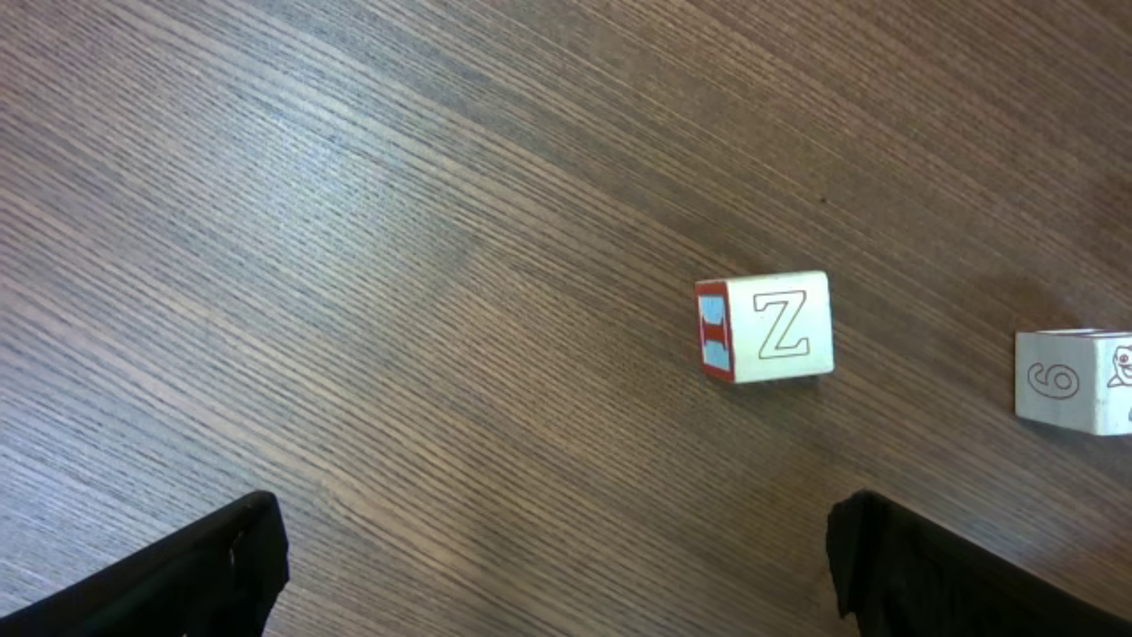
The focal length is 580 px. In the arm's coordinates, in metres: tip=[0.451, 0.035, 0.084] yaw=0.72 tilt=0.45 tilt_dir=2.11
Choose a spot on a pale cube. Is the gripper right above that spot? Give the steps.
Pale cube: at (764, 312)
Spot straight below the gripper: (540, 417)
Offset right in the image ~ 0.062 m
Offset up in the image ~ 0.036 m
Image right, in the arm's axes = (cos(yaw), sin(yaw)) = (cos(0.72), sin(0.72)) = (0.752, 0.659)
Image up, in the arm's axes = (-sin(yaw), cos(yaw)) = (-0.659, 0.752)
Move = offset right * image right + offset up * image up = 0.062 * (0.752, 0.659) + 0.036 * (-0.659, 0.752) = (0.023, 0.068) m
New position = tip + move = (0.451, 0.035) + (0.023, 0.068) = (0.474, 0.103) m
Length of the move = sqrt(0.023**2 + 0.068**2) = 0.072 m
Lined up (within 0.02 m)? 0.072 >= 0.02, so no
